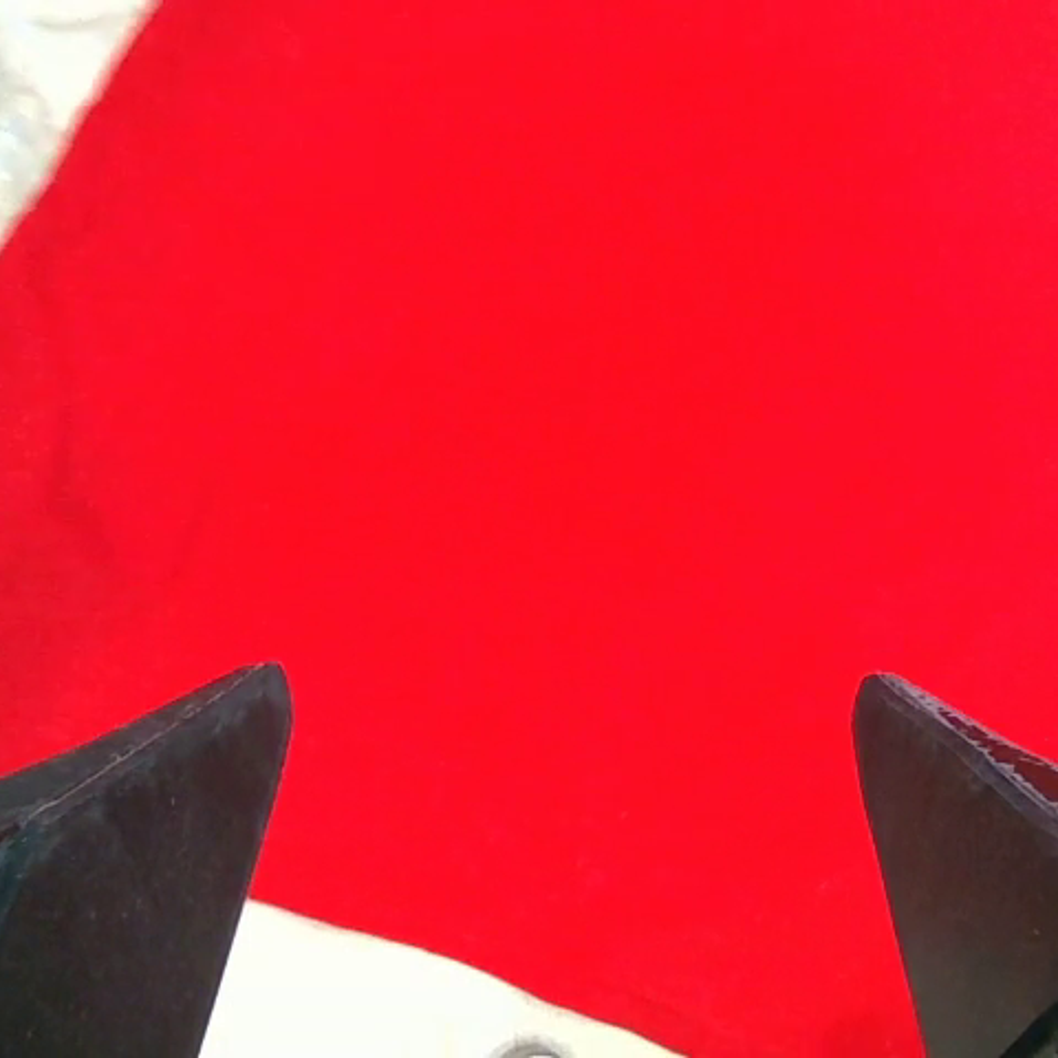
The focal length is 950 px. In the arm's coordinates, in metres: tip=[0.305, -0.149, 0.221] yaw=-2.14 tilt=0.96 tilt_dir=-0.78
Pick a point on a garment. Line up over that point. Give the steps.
Garment: pixel (567, 364)
Where the gripper would land: (423, 649)
Gap right in the picture ≈ 0.053 m
Gap up in the picture ≈ 0.110 m
Picture right, in the arm's axes = (cos(yaw), sin(yaw)) = (cos(-2.14), sin(-2.14)) = (-0.539, -0.842)
Picture up, in the arm's axes = (-sin(yaw), cos(yaw)) = (0.842, -0.539)
Move = gap right · picture right + gap up · picture up = 0.053 · (-0.539, -0.842) + 0.110 · (0.842, -0.539) = (0.064, -0.104) m
Goal = tip + move = (0.305, -0.149) + (0.064, -0.104) = (0.369, -0.253) m
Distance to move = √(0.064² + (-0.104)²) = 0.122 m
Lined up before the move (within 0.02 m)? 0.122 ≥ 0.02, so no
